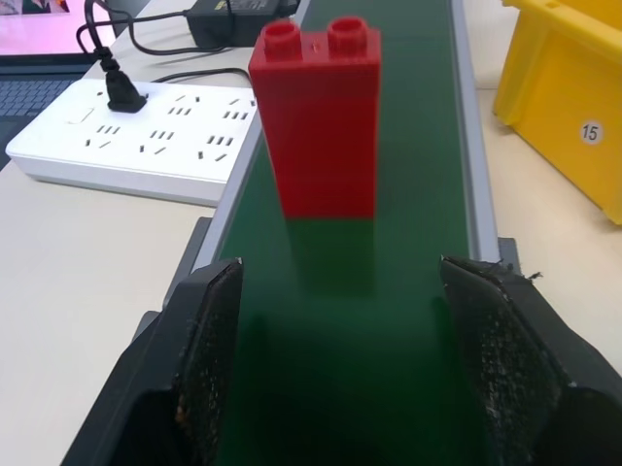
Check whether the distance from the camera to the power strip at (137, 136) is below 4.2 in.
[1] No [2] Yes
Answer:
[1]
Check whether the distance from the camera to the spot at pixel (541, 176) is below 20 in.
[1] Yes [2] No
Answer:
[1]
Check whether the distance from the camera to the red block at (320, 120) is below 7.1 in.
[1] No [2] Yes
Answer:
[2]
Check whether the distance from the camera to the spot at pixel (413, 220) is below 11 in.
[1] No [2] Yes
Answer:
[2]
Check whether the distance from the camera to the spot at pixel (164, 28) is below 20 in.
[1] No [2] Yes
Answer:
[2]
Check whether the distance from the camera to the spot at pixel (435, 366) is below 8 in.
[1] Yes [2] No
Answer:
[1]
